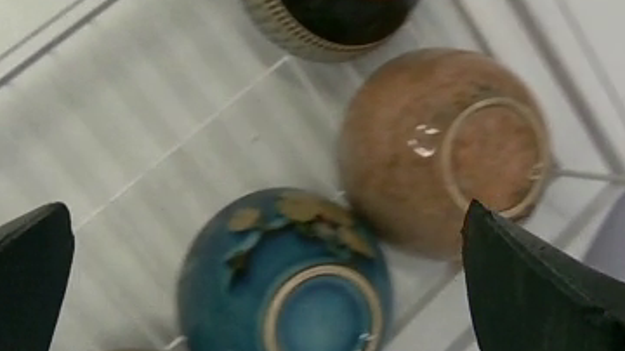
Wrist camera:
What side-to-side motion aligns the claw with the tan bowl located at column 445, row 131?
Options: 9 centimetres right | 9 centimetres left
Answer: 9 centimetres right
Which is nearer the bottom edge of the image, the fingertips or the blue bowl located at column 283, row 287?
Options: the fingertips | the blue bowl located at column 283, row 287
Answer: the blue bowl located at column 283, row 287
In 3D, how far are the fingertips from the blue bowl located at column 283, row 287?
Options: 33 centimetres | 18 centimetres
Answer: 18 centimetres
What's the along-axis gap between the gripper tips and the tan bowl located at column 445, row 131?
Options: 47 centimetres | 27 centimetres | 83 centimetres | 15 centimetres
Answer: 15 centimetres
